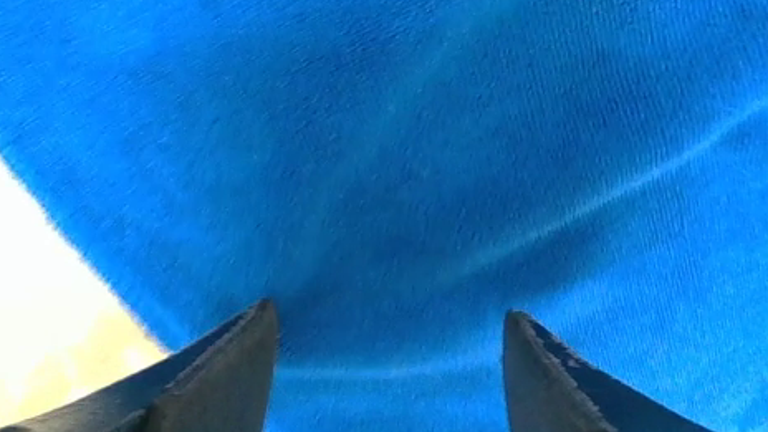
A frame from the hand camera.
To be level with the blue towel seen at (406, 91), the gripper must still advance 2.8 centimeters.
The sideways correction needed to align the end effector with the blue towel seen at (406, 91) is 0.4 centimeters right.
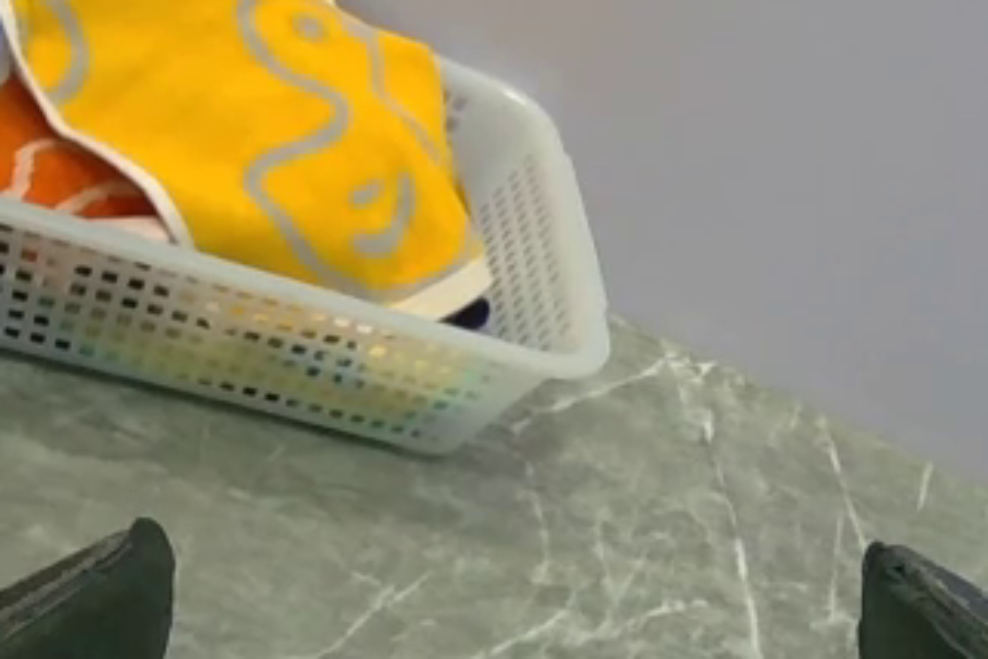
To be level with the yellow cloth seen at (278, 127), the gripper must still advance 35.6 centimeters.
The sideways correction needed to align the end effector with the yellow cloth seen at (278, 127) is 12.3 centimeters left.
